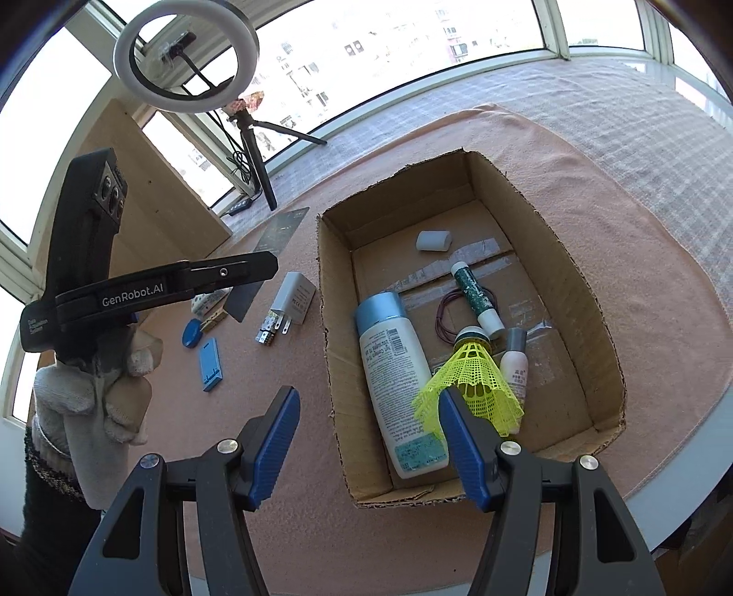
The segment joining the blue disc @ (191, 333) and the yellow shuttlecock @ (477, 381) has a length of 419 millimetres.
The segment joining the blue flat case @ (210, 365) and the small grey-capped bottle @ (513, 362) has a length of 363 millimetres.
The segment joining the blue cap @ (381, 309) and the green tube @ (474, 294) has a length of 75 millimetres.
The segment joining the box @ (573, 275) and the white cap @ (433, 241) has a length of 135 millimetres.
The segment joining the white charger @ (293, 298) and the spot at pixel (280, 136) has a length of 464 millimetres.
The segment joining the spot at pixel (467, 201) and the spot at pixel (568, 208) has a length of 112 millimetres.
